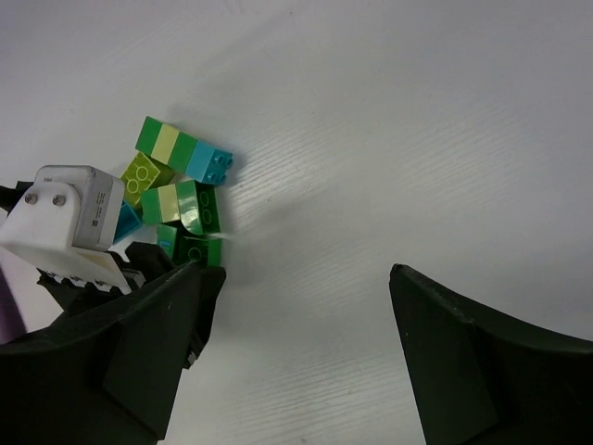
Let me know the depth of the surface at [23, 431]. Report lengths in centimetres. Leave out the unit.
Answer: 6.0
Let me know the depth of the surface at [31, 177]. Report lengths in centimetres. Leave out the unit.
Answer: 40.6
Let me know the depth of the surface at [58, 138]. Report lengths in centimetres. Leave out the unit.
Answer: 39.2
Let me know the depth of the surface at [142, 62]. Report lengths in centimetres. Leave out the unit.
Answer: 35.6
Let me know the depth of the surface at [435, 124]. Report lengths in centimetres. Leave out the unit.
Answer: 27.5
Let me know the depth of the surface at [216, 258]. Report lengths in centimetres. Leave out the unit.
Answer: 32.6
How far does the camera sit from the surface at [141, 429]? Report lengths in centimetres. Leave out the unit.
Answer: 9.6
